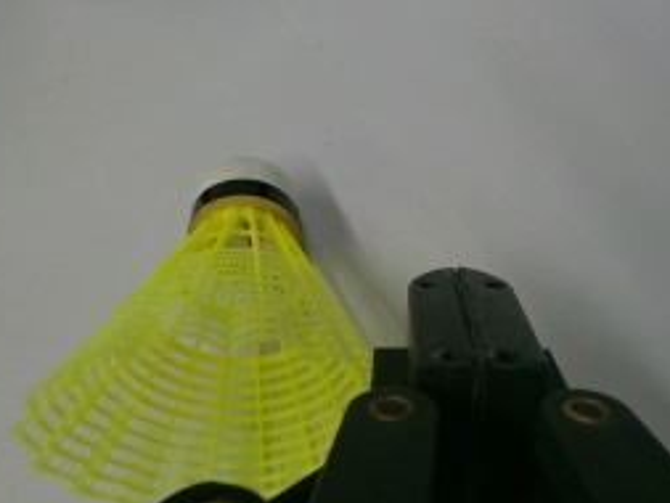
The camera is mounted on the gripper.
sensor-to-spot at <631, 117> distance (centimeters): 13.3
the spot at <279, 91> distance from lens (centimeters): 18.3
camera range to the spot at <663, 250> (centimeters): 11.6
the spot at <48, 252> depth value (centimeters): 19.1
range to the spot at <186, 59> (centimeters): 20.8
